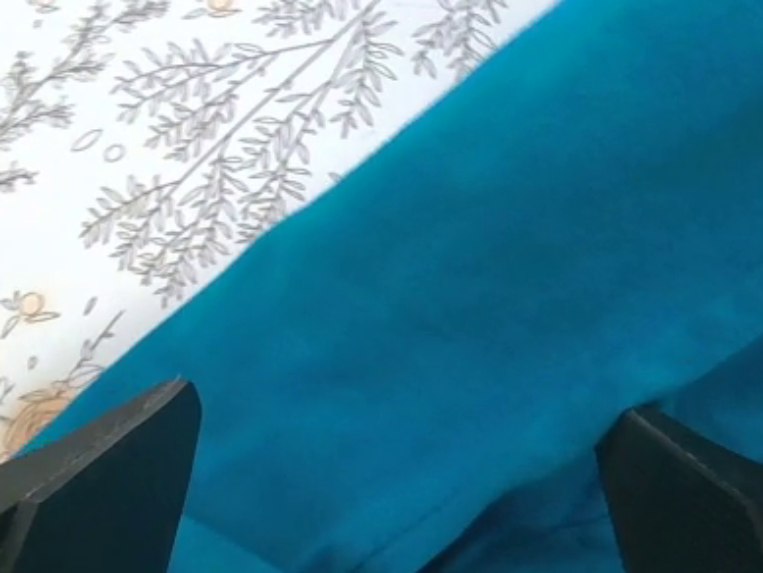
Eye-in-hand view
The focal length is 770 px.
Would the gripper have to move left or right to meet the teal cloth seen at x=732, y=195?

Right

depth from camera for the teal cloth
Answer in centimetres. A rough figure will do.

Approx. 12 centimeters

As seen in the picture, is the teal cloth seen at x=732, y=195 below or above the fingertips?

Above

